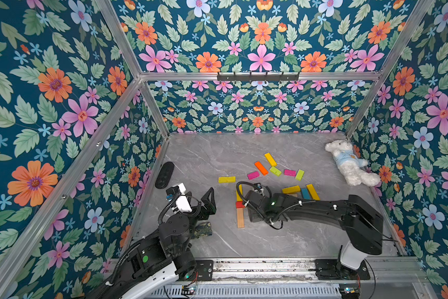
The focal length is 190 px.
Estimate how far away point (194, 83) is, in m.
0.99
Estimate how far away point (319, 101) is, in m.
1.09
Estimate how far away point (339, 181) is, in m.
1.00
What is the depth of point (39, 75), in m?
0.52
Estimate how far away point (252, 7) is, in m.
0.74
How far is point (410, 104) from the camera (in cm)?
79.9
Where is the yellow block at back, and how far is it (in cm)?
(269, 158), 109.4 cm
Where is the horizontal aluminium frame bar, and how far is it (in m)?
(142, 76), 0.947 m
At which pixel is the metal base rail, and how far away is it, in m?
(389, 269), 0.767 m
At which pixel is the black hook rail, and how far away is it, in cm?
(266, 77), 93.5 cm
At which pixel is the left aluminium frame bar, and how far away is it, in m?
(34, 230), 0.477 m
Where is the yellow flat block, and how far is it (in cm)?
(232, 179), 101.4 cm
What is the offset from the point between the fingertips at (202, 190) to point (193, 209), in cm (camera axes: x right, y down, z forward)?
-0.5, 3.7, -10.1
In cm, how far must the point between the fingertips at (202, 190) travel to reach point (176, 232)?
22.4
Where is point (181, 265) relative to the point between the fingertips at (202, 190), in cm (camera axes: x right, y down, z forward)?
-6.2, 24.2, -4.0
